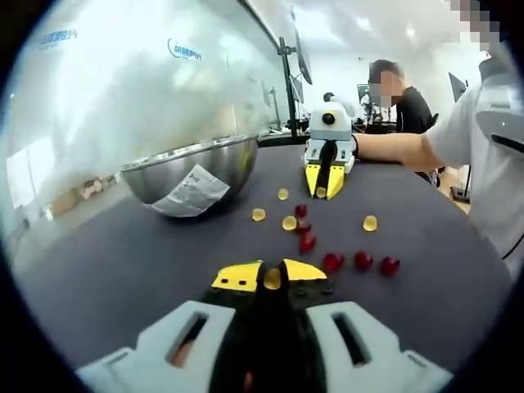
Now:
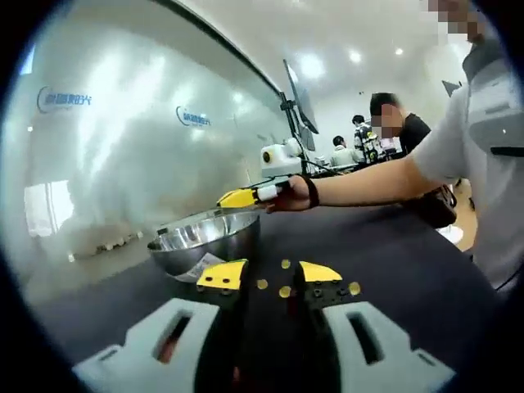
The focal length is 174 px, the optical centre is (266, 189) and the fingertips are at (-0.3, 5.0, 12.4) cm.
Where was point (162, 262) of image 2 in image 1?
[139, 188]
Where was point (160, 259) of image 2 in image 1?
[137, 184]
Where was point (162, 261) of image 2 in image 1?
[139, 186]
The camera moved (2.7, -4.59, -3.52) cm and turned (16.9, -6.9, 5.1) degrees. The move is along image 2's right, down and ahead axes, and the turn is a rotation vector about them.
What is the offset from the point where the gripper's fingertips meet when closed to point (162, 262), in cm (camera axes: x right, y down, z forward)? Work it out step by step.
In image 1: (139, 188)
Lens distortion: too large to triangulate
Depth ≈ 19.0 cm
Right of the camera ≈ -14.2 cm
Down from the camera ≈ 9.9 cm
Offset = (right, down, depth) - fingertips = (-14.2, 9.9, 19.0) - (-0.3, 5.0, 12.4) = (-13.9, 4.9, 6.6) cm
Between the fingers? no
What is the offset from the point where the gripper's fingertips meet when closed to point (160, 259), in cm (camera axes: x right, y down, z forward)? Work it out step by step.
In image 1: (137, 184)
Lens distortion: too large to triangulate
Depth ≈ 18.8 cm
Right of the camera ≈ -14.3 cm
Down from the camera ≈ 9.5 cm
Offset = (right, down, depth) - fingertips = (-14.3, 9.5, 18.8) - (-0.3, 5.0, 12.4) = (-14.0, 4.5, 6.4) cm
Between the fingers? no
